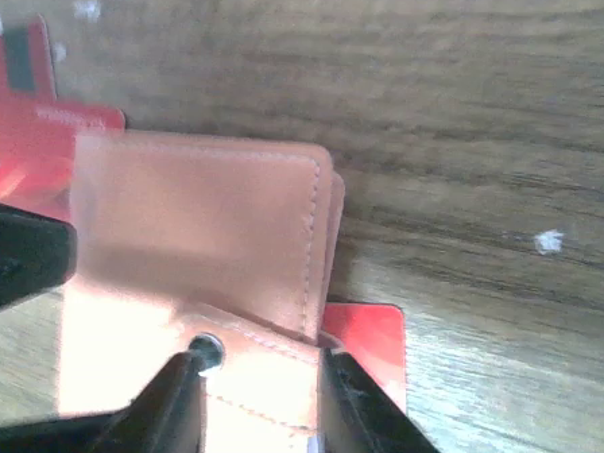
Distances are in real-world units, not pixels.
How far from point (432, 143) is point (107, 246)?
0.087 metres

What's the z-distance of point (209, 123) from the camera?
0.144 metres

Estimate how far from the lens point (432, 143) is.
0.128 metres

